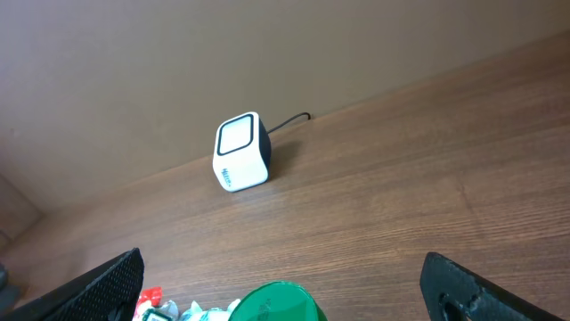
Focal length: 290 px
Measured from the camera, the spot at 133,87 is 635 millimetres away.
The depth of the spot at 497,232 is 249 millimetres.
As the crow flies, the spot at 424,151 to the spot at 497,232 is 148 millimetres.
